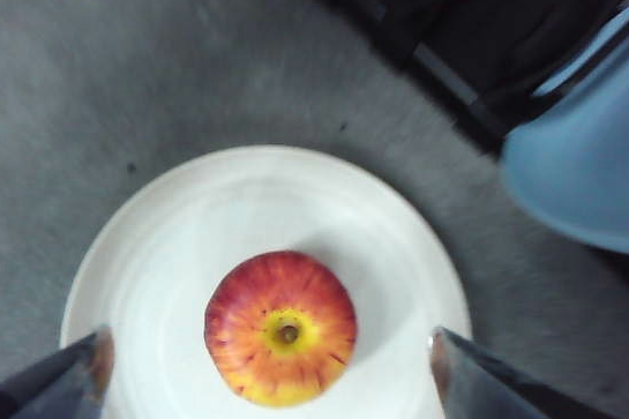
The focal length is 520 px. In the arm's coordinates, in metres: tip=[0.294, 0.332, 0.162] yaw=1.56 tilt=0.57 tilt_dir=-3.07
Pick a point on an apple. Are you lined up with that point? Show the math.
Apple: pixel (279, 328)
Spot straight below the gripper: (281, 343)
Error right in the picture ≈ -0.001 m
Error up in the picture ≈ 0.006 m
Picture right, in the arm's axes = (cos(yaw), sin(yaw)) = (cos(1.56), sin(1.56)) = (0.011, 1.000)
Picture up, in the arm's axes = (-sin(yaw), cos(yaw)) = (-1.000, 0.011)
Move = error right × picture right + error up × picture up = -0.001 × (0.011, 1.000) + 0.006 × (-1.000, 0.011) = (-0.006, -0.001) m
New position = tip + move = (0.294, 0.332) + (-0.006, -0.001) = (0.288, 0.331) m
Distance to move = √((-0.006)² + (-0.001)²) = 0.006 m
Lined up (within 0.02 m)? 0.006 < 0.02, so yes
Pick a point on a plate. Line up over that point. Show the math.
Plate: pixel (163, 261)
Spot straight below the gripper: (281, 343)
Error right in the picture ≈ -0.064 m
Error up in the picture ≈ 0.042 m
Picture right, in the arm's axes = (cos(yaw), sin(yaw)) = (cos(1.56), sin(1.56)) = (0.011, 1.000)
Picture up, in the arm's axes = (-sin(yaw), cos(yaw)) = (-1.000, 0.011)
Move = error right × picture right + error up × picture up = -0.064 × (0.011, 1.000) + 0.042 × (-1.000, 0.011) = (-0.043, -0.064) m
New position = tip + move = (0.294, 0.332) + (-0.043, -0.064) = (0.251, 0.268) m
Distance to move = √((-0.043)² + (-0.064)²) = 0.077 m
Lined up to begin with (within 0.02 m)? 0.077 ≥ 0.02, so no
